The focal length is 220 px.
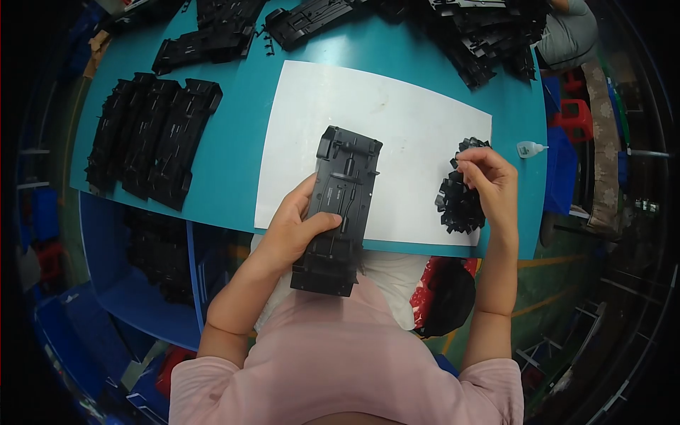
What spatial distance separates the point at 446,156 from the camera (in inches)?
12.87

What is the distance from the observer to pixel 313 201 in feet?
0.771

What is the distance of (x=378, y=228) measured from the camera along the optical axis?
0.314 meters

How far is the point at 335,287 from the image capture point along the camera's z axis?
0.237m

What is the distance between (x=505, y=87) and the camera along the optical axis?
13.17 inches

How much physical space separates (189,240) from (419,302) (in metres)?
0.680

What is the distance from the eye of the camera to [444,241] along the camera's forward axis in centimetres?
33.6

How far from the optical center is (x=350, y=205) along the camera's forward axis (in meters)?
0.247

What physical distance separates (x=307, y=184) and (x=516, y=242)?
29.2cm

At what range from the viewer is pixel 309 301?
0.354 m

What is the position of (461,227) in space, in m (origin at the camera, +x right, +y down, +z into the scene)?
(0.192, 0.032, 0.340)

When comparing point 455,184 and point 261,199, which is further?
point 455,184

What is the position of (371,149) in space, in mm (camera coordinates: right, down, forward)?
(27, -71, 258)

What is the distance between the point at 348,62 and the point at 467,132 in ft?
0.766

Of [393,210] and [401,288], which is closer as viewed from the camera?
[393,210]

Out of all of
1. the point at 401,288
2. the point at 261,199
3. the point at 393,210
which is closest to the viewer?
the point at 261,199

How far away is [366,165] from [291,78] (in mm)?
175

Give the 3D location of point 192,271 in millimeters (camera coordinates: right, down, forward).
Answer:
(-369, 148, 401)

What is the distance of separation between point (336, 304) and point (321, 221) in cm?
19.3

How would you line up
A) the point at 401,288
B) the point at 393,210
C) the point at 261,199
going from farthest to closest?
the point at 401,288 → the point at 393,210 → the point at 261,199

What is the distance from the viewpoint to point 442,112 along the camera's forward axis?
31.8 centimetres

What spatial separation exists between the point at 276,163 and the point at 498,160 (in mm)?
289
